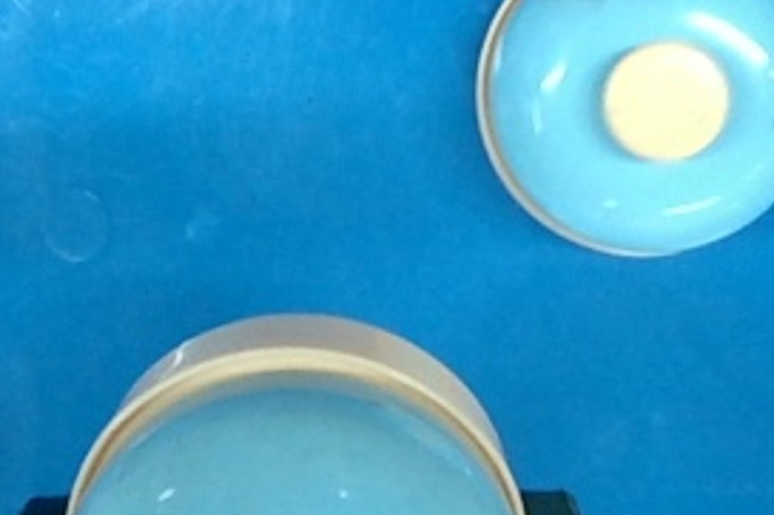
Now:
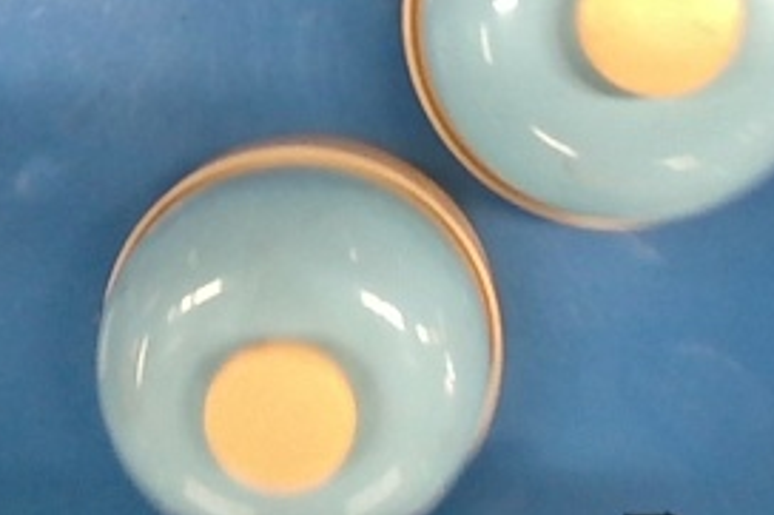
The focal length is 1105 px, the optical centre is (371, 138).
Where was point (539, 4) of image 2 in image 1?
[574, 95]
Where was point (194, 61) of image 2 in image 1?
[320, 132]
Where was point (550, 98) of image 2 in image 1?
[587, 163]
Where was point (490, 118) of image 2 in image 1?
[545, 178]
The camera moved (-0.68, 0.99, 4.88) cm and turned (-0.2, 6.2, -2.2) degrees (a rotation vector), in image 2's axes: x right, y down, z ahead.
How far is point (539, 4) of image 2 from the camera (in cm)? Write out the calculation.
Match in image 1: (574, 95)
Lens distortion: small
Without the rotation = (574, 95) rotated by (0.2, -6.2, 2.2) degrees = (454, 97)
Disparity in y = 97 - 4 = 93 px
Pixels from centre = 97 - 138 = -41 px
Depth = (focal length · move down - pixels from centre · move ahead) / disparity = (1105 · 0.99 - (-41) · 4.88) / 93 = (1093.95 - (-200.08)) / 93 = 1294.03 / 93 = 13.9 cm
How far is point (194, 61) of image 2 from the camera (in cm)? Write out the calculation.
Match in image 1: (320, 132)
Lens distortion: small
Without the rotation = (320, 132) rotated by (0.2, -6.2, 2.2) degrees = (199, 124)
Disparity in y = 124 - 61 = 63 px
Pixels from centre = 124 - 138 = -14 px
Depth = (focal length · move down - pixels from centre · move ahead) / disparity = (1105 · 0.99 - (-14) · 4.88) / 63 = (1093.95 - (-68.32)) / 63 = 1162.27 / 63 = 18.4 cm
